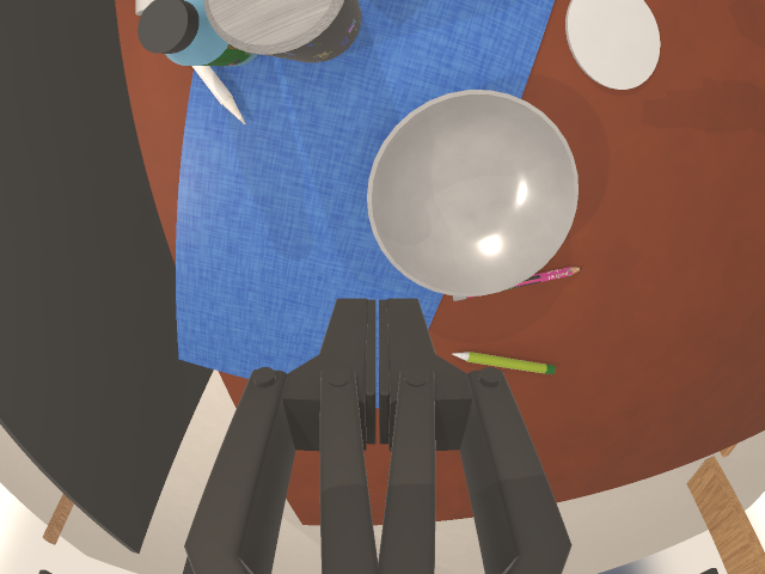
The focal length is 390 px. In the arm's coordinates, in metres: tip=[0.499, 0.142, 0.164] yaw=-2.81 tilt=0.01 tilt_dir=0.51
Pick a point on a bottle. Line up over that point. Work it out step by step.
Bottle: at (187, 35)
Spot straight below the gripper: (379, 175)
Offset right in the picture ≈ -0.093 m
Offset up in the picture ≈ 0.095 m
Picture right, in the arm's axes = (cos(yaw), sin(yaw)) = (cos(-2.81), sin(-2.81)) = (-0.946, -0.326)
Picture up, in the arm's axes = (-sin(yaw), cos(yaw)) = (0.326, -0.946)
Move = offset right · picture right + offset up · picture up = -0.093 · (-0.946, -0.326) + 0.095 · (0.326, -0.946) = (0.119, -0.060) m
Goal = tip + move = (0.499, 0.142) + (0.119, -0.060) = (0.618, 0.082) m
Length of the move = √(0.119² + (-0.060)²) = 0.133 m
Lined up before the move (within 0.02 m)? 0.133 ≥ 0.02, so no
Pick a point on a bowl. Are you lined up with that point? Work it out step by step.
Bowl: at (472, 193)
Spot straight below the gripper: (379, 175)
Offset right in the picture ≈ 0.073 m
Offset up in the picture ≈ -0.021 m
Picture right, in the arm's axes = (cos(yaw), sin(yaw)) = (cos(-2.81), sin(-2.81)) = (-0.946, -0.326)
Picture up, in the arm's axes = (-sin(yaw), cos(yaw)) = (0.326, -0.946)
Move = offset right · picture right + offset up · picture up = 0.073 · (-0.946, -0.326) + (-0.021) · (0.326, -0.946) = (-0.076, -0.004) m
Goal = tip + move = (0.499, 0.142) + (-0.076, -0.004) = (0.423, 0.138) m
Length of the move = √((-0.076)² + (-0.004)²) = 0.076 m
Lined up (within 0.02 m)? 0.076 ≥ 0.02, so no
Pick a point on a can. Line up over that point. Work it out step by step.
Can: at (287, 26)
Spot straight below the gripper: (379, 175)
Offset right in the picture ≈ -0.039 m
Offset up in the picture ≈ 0.090 m
Picture right, in the arm's axes = (cos(yaw), sin(yaw)) = (cos(-2.81), sin(-2.81)) = (-0.946, -0.326)
Picture up, in the arm's axes = (-sin(yaw), cos(yaw)) = (0.326, -0.946)
Move = offset right · picture right + offset up · picture up = -0.039 · (-0.946, -0.326) + 0.090 · (0.326, -0.946) = (0.066, -0.072) m
Goal = tip + move = (0.499, 0.142) + (0.066, -0.072) = (0.565, 0.070) m
Length of the move = √(0.066² + (-0.072)²) = 0.098 m
Lined up before the move (within 0.02 m)? 0.098 ≥ 0.02, so no
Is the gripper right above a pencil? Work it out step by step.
Pencil: at (538, 279)
Spot straight below the gripper: (379, 175)
Offset right in the picture ≈ 0.144 m
Offset up in the picture ≈ -0.097 m
Picture right, in the arm's axes = (cos(yaw), sin(yaw)) = (cos(-2.81), sin(-2.81)) = (-0.946, -0.326)
Picture up, in the arm's axes = (-sin(yaw), cos(yaw)) = (0.326, -0.946)
Move = offset right · picture right + offset up · picture up = 0.144 · (-0.946, -0.326) + (-0.097) · (0.326, -0.946) = (-0.168, 0.045) m
Goal = tip + move = (0.499, 0.142) + (-0.168, 0.045) = (0.331, 0.187) m
Length of the move = √((-0.168)² + 0.045²) = 0.174 m
Lined up (within 0.02 m)? 0.174 ≥ 0.02, so no
